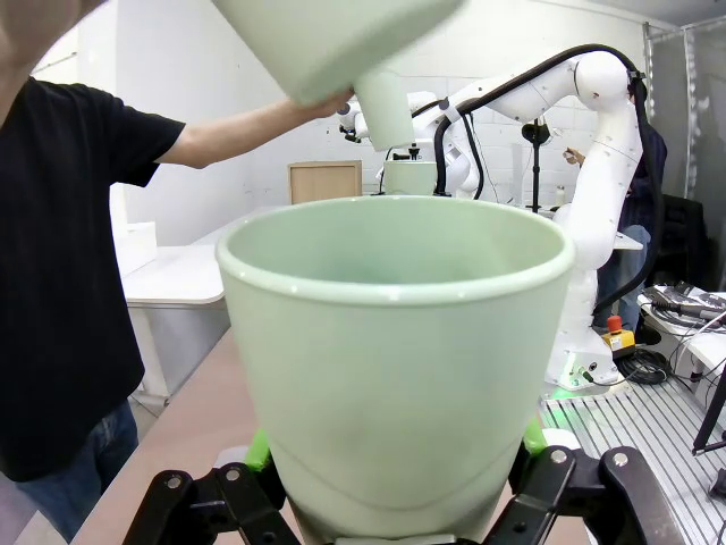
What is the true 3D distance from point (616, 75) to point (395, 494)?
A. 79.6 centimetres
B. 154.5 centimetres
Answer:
A. 79.6 centimetres
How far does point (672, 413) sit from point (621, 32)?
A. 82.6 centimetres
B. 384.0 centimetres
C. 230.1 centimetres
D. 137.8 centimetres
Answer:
B. 384.0 centimetres
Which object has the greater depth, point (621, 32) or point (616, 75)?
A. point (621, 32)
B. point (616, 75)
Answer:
A. point (621, 32)
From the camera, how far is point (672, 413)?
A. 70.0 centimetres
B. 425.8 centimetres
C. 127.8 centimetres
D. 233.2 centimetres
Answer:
A. 70.0 centimetres
